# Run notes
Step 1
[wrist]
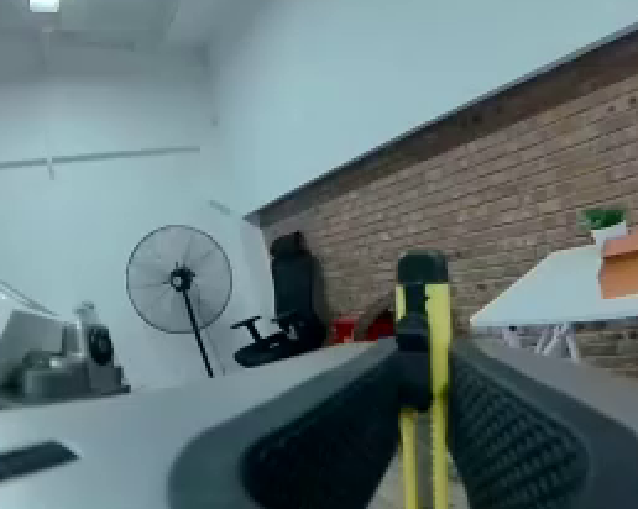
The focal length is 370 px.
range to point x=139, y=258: 10 feet
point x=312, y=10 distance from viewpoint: 7 feet
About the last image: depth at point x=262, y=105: 9 feet
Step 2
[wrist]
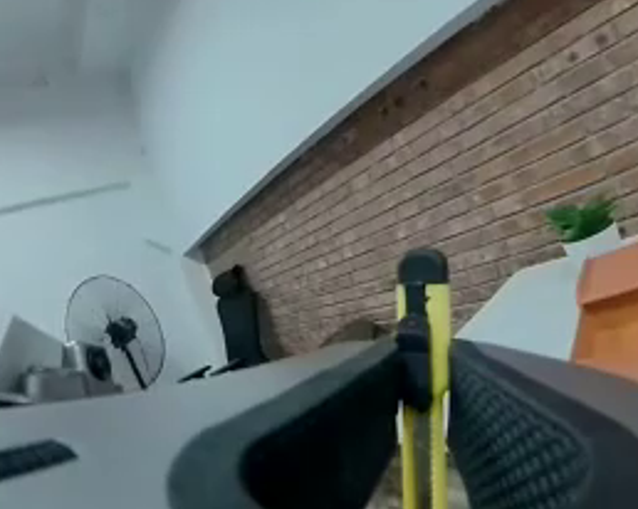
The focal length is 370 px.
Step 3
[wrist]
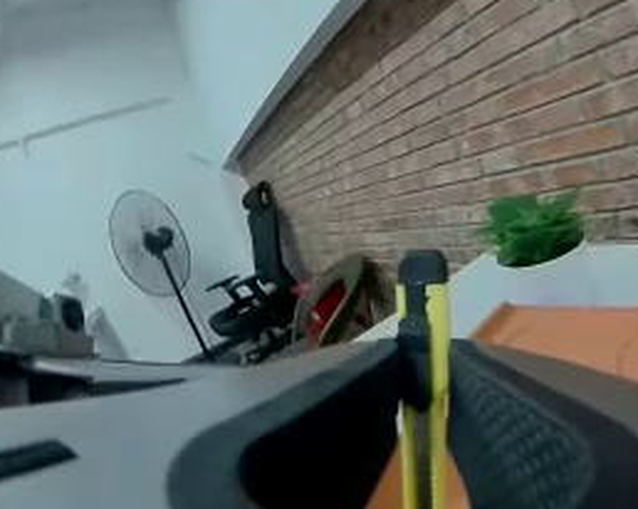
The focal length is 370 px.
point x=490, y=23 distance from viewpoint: 2 feet
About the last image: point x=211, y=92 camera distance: 8 feet
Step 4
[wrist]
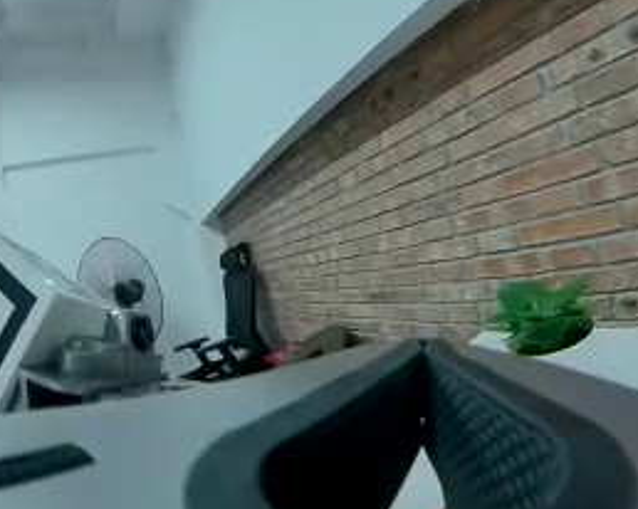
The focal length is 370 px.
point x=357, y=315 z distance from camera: 5 feet
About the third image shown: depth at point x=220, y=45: 6 feet
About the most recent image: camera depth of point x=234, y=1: 5 feet
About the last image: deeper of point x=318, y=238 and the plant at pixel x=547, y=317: Point x=318, y=238
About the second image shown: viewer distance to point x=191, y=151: 8 feet
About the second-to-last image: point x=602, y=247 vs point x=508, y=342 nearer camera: Point x=508, y=342
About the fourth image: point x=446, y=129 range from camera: 3 feet
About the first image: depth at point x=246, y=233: 11 feet
